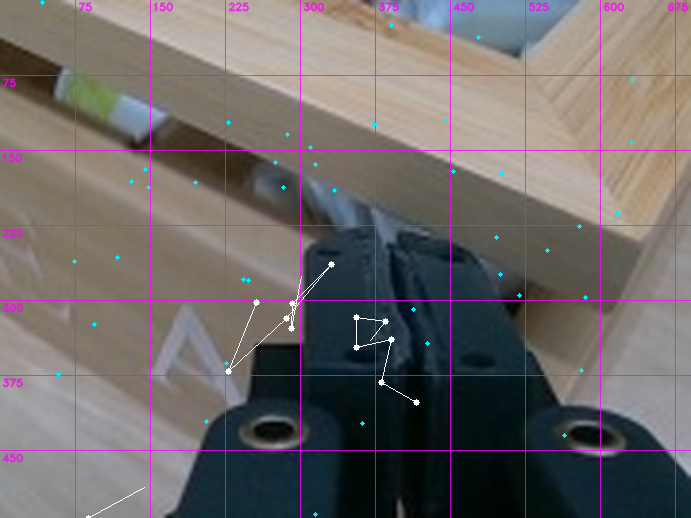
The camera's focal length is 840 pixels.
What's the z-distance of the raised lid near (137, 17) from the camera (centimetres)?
10.0
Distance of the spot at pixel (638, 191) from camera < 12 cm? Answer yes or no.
yes
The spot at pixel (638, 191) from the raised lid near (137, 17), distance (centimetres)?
6.0
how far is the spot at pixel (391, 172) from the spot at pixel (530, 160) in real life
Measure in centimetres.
1.5
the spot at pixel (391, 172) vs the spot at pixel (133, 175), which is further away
spot at pixel (133, 175)
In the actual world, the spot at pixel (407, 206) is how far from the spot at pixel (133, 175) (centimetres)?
6.0
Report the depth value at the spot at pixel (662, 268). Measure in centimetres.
22.0
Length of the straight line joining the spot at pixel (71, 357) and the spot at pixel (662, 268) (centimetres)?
15.0
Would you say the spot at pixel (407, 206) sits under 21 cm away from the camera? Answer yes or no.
yes
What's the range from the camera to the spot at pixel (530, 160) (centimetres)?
8.7
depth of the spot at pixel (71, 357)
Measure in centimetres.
19.8
